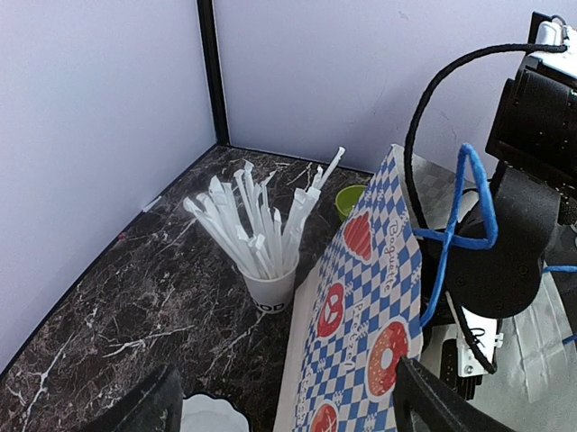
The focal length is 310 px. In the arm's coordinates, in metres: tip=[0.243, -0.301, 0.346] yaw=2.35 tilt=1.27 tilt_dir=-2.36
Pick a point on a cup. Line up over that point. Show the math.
Cup: at (271, 294)
Going straight down, the gripper lands: below the picture
Error right in the picture ~ -0.028 m
Error up in the picture ~ 0.218 m
Picture right, in the arm's axes = (cos(yaw), sin(yaw)) = (cos(2.35), sin(2.35)) = (-0.703, 0.711)
Picture up, in the arm's axes = (-sin(yaw), cos(yaw)) = (-0.711, -0.703)
Move = error right * picture right + error up * picture up = -0.028 * (-0.703, 0.711) + 0.218 * (-0.711, -0.703) = (-0.135, -0.173) m
Goal = tip + move = (0.243, -0.301) + (-0.135, -0.173) = (0.108, -0.474) m
Distance to move = sqrt((-0.135)**2 + (-0.173)**2) = 0.219 m
Lined up before moving (within 0.02 m)? 0.219 >= 0.02, so no
